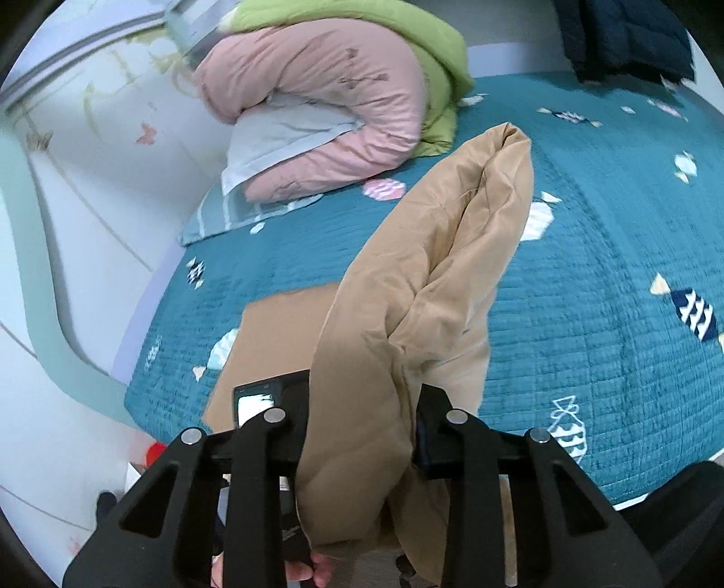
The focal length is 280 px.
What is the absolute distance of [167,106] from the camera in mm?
617

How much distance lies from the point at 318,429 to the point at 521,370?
242mm

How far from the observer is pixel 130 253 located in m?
0.56

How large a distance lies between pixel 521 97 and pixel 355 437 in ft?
3.00

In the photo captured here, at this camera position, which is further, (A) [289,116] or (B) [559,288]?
(A) [289,116]

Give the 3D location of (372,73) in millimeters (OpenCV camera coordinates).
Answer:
(18, -395, 382)

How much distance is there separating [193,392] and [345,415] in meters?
0.46

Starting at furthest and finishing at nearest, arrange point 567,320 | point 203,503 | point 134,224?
point 134,224
point 567,320
point 203,503

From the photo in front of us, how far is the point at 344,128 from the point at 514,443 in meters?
0.57

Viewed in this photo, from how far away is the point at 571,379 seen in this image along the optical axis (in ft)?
0.68

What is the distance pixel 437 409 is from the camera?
0.273 ft

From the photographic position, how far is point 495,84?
0.67 m

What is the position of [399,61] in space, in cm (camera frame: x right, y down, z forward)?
(6.9, -43.5, 38.3)

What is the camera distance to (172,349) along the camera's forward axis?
50.1cm

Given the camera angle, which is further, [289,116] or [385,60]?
[289,116]

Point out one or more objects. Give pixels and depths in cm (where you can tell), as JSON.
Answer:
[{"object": "dark jacket", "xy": [624, 35]}, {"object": "green duvet", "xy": [407, 27]}, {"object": "pale pillow", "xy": [281, 135], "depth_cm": 51.0}, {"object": "pink duvet", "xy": [326, 108], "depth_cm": 48.2}, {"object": "bed", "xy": [610, 249]}]

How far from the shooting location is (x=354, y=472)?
67 millimetres

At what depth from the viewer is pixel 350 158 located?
49.8 cm
